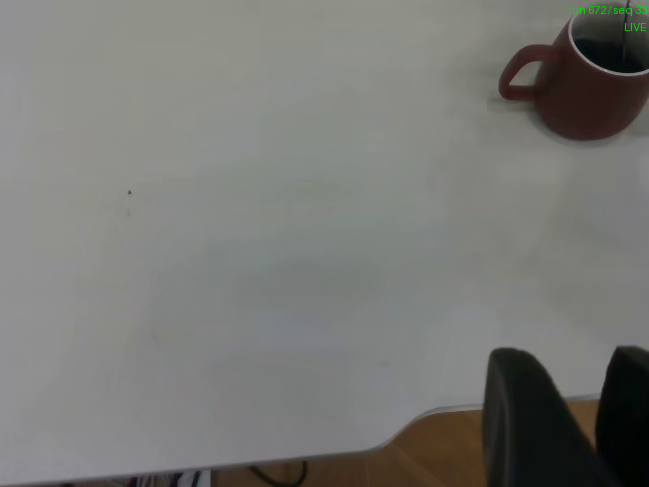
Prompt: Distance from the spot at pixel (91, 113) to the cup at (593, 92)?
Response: Looks like 0.434 metres.

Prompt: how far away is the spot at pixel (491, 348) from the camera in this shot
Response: Approximately 0.475 metres.

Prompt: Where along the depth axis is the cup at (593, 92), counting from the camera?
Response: It's roughly 0.499 metres from the lens.

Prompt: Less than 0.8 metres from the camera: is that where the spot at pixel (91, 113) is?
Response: yes

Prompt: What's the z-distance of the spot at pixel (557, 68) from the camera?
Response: About 0.514 metres.

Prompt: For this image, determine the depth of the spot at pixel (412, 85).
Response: The camera is 0.584 metres from the spot at pixel (412, 85).

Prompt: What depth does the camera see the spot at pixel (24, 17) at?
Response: Depth: 0.625 metres.

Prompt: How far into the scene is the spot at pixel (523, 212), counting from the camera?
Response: 0.525 metres or so.

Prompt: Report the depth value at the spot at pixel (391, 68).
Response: Estimated at 0.592 metres.

